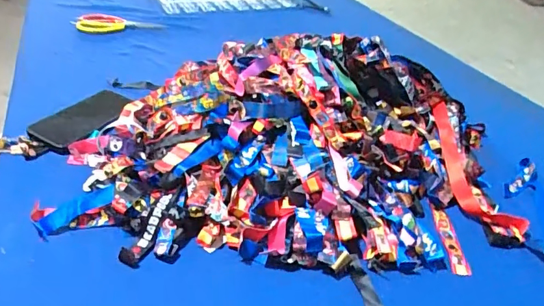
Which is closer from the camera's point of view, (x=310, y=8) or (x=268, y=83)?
(x=268, y=83)

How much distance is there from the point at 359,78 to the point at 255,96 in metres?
0.19

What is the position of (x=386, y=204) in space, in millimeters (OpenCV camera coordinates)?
(145, 65, 566)

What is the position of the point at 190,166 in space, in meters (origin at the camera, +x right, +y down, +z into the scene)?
(-0.101, 0.017, 0.553)

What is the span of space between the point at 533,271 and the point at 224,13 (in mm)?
1033

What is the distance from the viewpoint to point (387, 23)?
1.34 meters

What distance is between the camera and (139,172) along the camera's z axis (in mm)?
557

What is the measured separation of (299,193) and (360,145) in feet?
0.41

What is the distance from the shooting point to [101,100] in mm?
772

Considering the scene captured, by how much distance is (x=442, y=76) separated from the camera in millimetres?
1102

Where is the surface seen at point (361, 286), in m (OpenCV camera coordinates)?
(0.095, 0.143, 0.479)

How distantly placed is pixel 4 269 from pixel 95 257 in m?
0.09

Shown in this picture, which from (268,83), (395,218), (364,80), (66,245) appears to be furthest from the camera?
(364,80)

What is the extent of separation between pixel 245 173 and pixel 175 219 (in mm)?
101

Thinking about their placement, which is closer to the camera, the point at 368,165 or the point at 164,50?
the point at 368,165

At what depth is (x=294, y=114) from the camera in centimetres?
59.1

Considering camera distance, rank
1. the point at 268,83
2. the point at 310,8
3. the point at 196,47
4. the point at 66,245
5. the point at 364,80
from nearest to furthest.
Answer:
the point at 66,245 → the point at 268,83 → the point at 364,80 → the point at 196,47 → the point at 310,8

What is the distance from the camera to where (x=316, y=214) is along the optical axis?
0.52 m

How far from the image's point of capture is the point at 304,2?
1.39m

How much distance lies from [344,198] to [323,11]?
946 mm

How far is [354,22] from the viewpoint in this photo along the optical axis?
1352 mm

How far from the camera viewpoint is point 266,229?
502 mm

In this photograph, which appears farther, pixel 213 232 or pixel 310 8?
pixel 310 8
